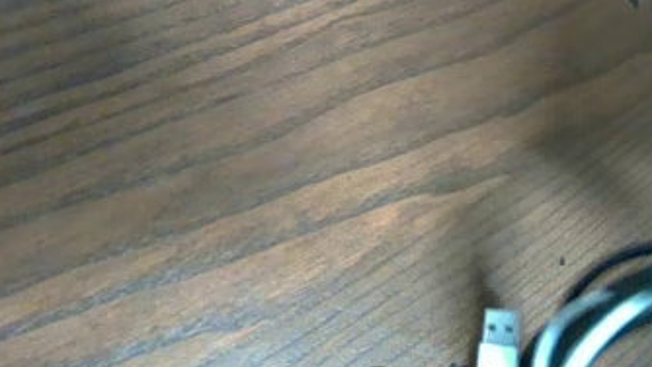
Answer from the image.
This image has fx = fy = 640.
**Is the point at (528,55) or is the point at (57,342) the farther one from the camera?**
the point at (528,55)

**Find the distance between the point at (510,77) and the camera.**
24.1 cm

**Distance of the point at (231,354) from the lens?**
20.1 cm

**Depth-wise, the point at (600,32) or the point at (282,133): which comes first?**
the point at (282,133)

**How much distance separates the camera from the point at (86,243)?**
19.6 cm

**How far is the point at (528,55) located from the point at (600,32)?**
4.0 cm

